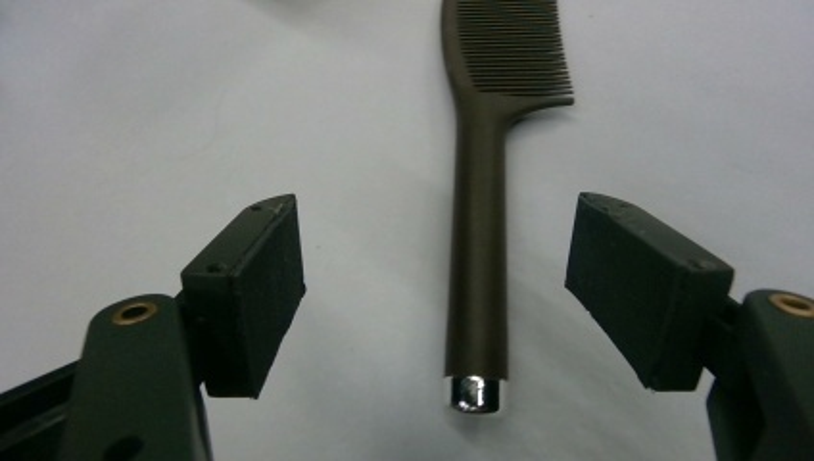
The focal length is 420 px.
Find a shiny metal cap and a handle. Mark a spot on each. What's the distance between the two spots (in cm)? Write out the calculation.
Shiny metal cap: at (473, 392), depth ~ 12.0 cm
Handle: at (477, 321), depth ~ 12.6 cm
Gap across the image ~ 1.9 cm
Depth gap = 12.6 - 12.0 = 0.6 cm
Total distance = sqrt(gap across the image**2 + depth gap**2) = sqrt(1.9**2 + 0.6**2) = 2.0 cm
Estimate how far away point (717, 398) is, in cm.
7.0
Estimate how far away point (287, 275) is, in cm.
9.2
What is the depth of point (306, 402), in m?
0.14
